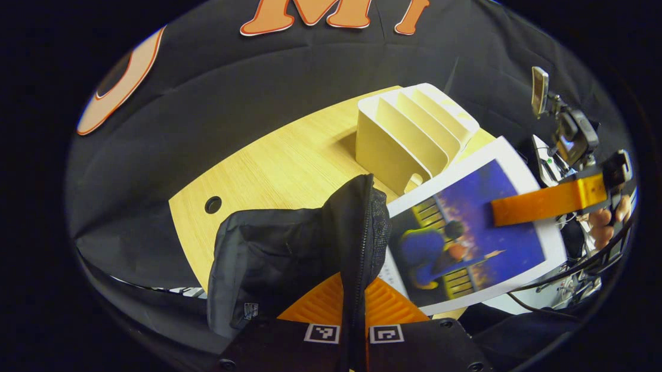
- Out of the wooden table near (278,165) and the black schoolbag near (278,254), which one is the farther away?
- The wooden table
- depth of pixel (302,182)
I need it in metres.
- 0.494 metres
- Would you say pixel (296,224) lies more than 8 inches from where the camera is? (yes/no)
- Yes
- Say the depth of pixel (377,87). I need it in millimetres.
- 651 millimetres
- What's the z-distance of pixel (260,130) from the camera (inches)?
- 22.3 inches
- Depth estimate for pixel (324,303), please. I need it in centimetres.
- 8.7 centimetres
